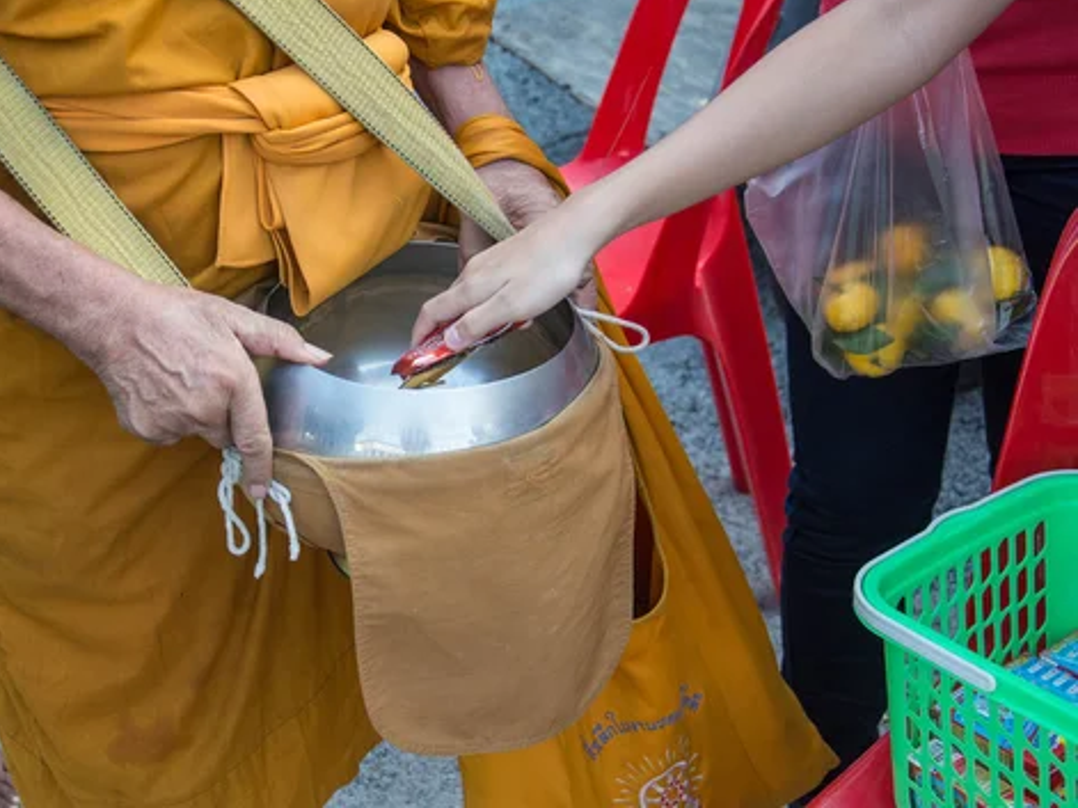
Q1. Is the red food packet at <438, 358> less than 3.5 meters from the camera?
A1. Yes

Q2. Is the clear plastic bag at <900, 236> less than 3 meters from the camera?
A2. Yes

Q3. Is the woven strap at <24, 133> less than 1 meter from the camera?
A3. No

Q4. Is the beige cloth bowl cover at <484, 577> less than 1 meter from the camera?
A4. No

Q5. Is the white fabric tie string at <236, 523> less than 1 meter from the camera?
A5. No

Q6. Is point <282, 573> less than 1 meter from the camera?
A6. No

